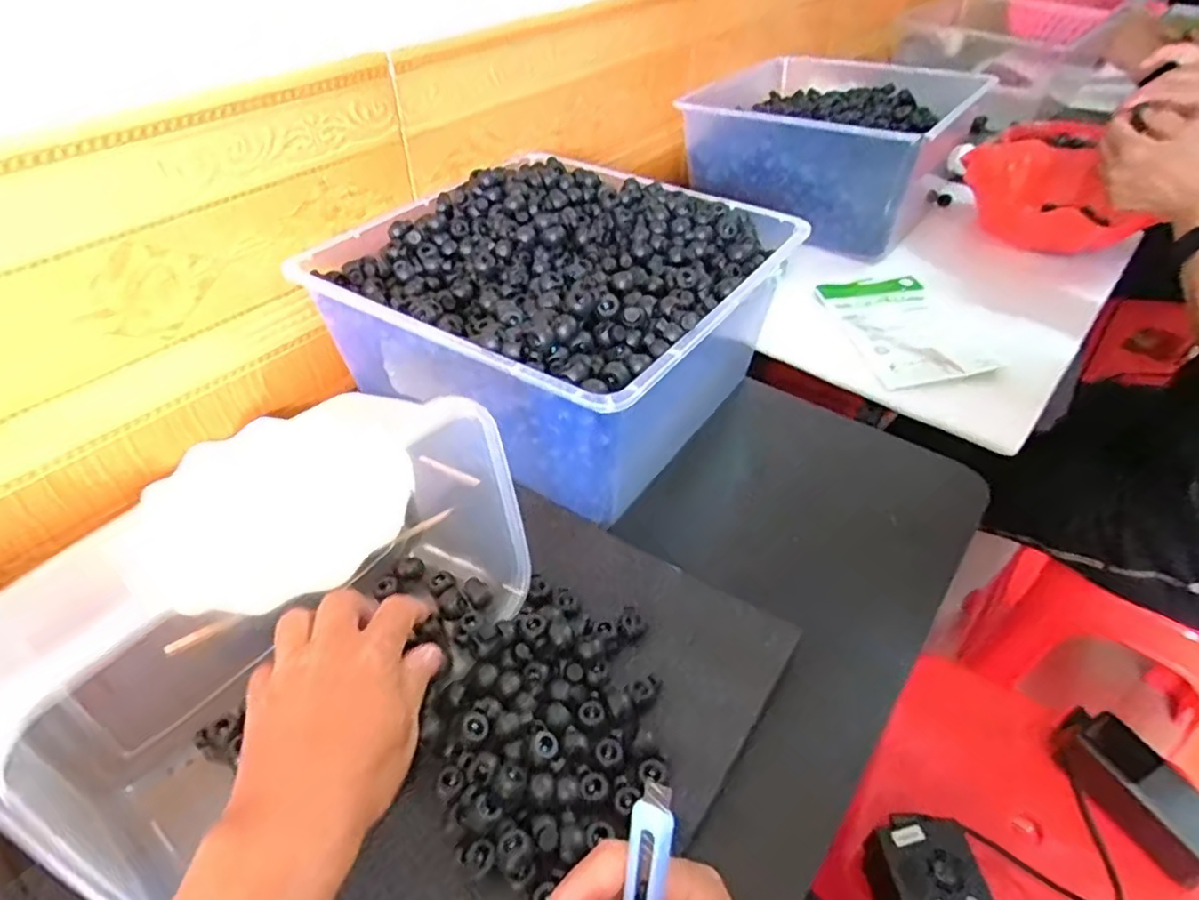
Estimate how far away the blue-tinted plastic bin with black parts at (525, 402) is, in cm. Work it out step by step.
Endpoints: (281, 273), (784, 273)
Real size ≈ 41.4 cm
Size in the image = 784 - 281 = 503 px
Focal length ≈ 680 px
Depth = focal length · real size / size in the image = 680 · 41.4 / 503 = 56.0 cm
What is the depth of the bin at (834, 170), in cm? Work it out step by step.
Endpoints: (674, 105), (963, 139)
Real size ≈ 36.6 cm
Size in the image = √((963 - 674)² + (139 - 105)²) = 291 px
Depth = focal length · real size / size in the image = 680 · 36.6 / 291 = 85.5 cm
